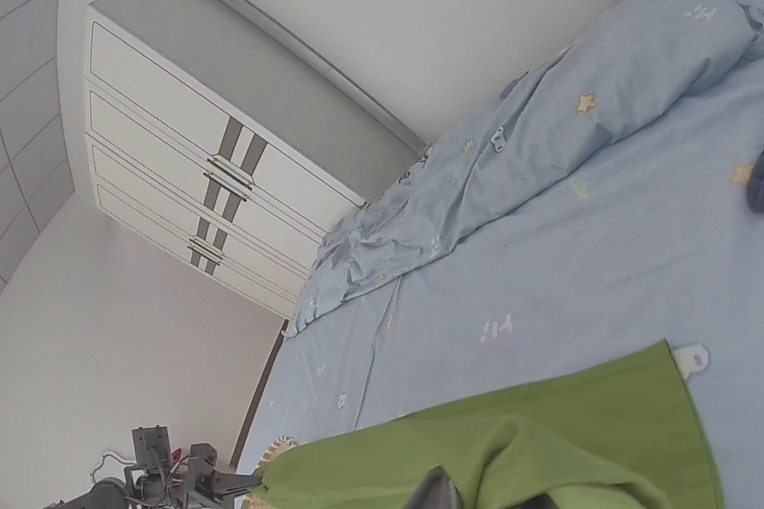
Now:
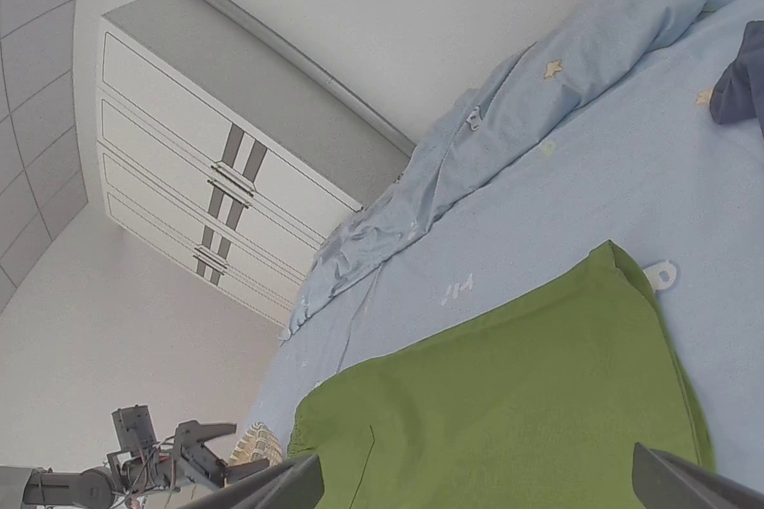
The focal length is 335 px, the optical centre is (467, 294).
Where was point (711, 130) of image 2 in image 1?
[745, 216]
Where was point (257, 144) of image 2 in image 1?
[256, 138]
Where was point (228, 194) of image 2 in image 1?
[225, 187]
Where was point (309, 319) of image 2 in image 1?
[318, 319]
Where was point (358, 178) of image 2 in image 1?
[360, 172]
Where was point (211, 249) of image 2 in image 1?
[206, 240]
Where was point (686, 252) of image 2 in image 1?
[716, 340]
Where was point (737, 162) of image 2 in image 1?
out of view
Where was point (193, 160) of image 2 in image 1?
[188, 152]
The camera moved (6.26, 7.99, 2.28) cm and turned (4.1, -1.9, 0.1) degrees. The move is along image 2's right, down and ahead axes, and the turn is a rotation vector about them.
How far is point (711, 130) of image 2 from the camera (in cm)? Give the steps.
In image 1: (745, 216)
Lens distortion: too large to triangulate
Depth by eye ≈ 22.1 cm
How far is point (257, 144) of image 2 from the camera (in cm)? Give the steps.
In image 1: (256, 138)
Lens distortion: too large to triangulate
Depth by eye ≈ 115.4 cm
